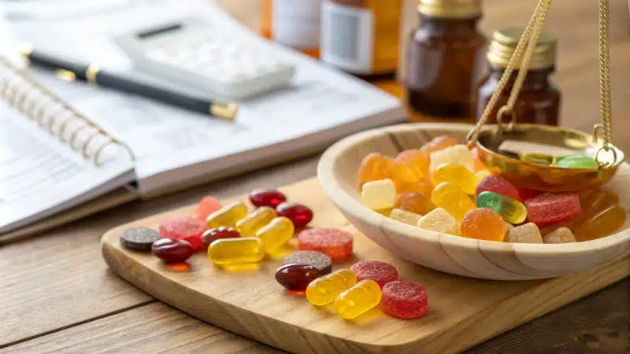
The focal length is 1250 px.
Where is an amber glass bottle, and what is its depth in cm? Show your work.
Pixel: (533, 85)
Edges: (505, 29), (538, 123)
Span in the image = √((538 − 505)² + (123 − 29)²) = 100 px
True span ≈ 4.9 cm
Depth = focal length × true span / span in the image = 1250 × 4.9 / 100 = 61.2 cm
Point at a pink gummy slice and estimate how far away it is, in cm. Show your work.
Pixel: (553, 208)
Edges: (527, 212), (579, 204)
Span in the image = √((579 − 527)² + (212 − 204)²) = 53 px
True span ≈ 2.2 cm
Depth = focal length × true span / span in the image = 1250 × 2.2 / 53 = 51.9 cm
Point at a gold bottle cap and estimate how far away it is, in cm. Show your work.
Pixel: (510, 43)
Edges: (488, 46), (555, 52)
Span in the image = √((555 − 488)² + (52 − 46)²) = 67 px
True span ≈ 3.3 cm
Depth = focal length × true span / span in the image = 1250 × 3.3 / 67 = 61.6 cm
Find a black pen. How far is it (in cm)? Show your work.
Pixel: (126, 83)
Edges: (20, 52), (235, 115)
Span in the image = √((235 − 20)² + (115 − 52)²) = 224 px
True span ≈ 12.6 cm
Depth = focal length × true span / span in the image = 1250 × 12.6 / 224 = 70.3 cm
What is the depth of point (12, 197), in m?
0.582
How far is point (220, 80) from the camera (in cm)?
69.9
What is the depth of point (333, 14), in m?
0.736
